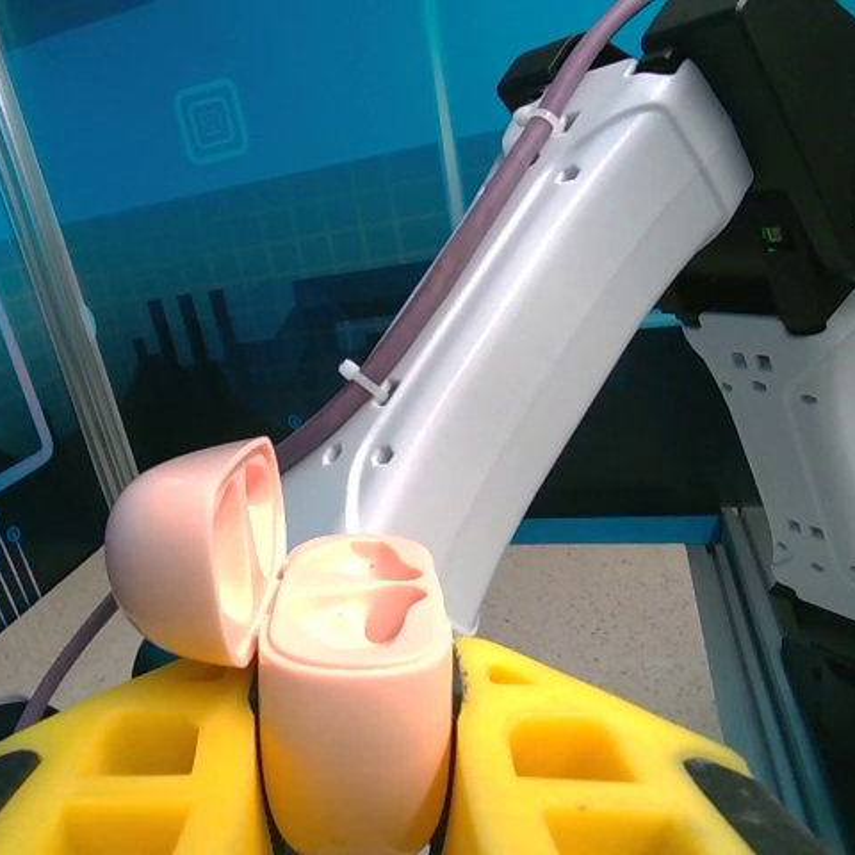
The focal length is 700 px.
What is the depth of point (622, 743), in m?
0.063
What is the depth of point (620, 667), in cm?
52.9
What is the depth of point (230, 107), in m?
0.713
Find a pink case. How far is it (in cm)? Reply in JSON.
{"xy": [346, 624], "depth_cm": 7.1}
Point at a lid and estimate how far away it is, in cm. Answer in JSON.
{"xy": [196, 529], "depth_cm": 6.7}
